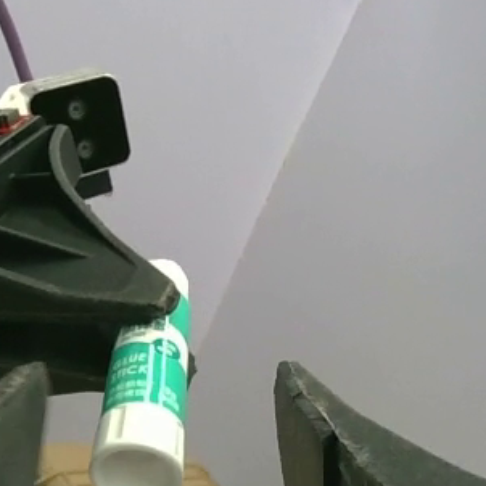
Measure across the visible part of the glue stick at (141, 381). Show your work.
Real size: about 1.8 cm
Endpoints: (109, 379), (187, 386)
Apparent size = sqrt((187 - 109)^2 + (386 - 379)^2) = 78 px
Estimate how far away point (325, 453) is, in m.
0.10
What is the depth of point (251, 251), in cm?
88.6
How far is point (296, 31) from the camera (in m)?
0.78
